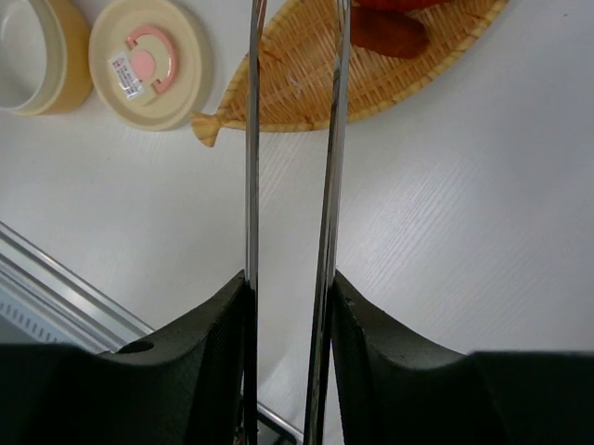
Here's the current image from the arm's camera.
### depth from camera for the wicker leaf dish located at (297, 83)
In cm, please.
29.7 centimetres

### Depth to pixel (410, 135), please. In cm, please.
29.9 centimetres

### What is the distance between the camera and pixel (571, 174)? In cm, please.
27.8 centimetres

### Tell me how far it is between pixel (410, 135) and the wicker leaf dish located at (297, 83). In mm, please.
102 millimetres

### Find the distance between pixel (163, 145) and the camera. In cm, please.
35.7 centimetres

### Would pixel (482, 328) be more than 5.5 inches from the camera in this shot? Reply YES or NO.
YES

